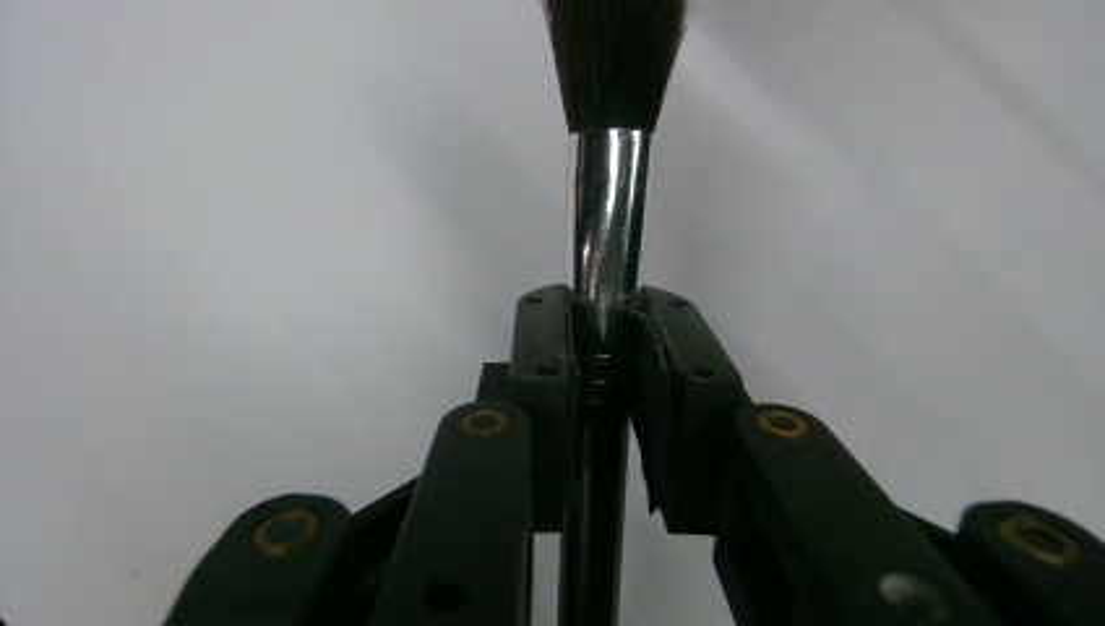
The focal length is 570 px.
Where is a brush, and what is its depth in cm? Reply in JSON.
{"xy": [616, 35], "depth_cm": 7.8}
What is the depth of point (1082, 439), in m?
0.144
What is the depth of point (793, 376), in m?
0.146
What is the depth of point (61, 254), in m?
0.149
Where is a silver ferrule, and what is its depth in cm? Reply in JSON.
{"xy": [611, 149], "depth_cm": 8.3}
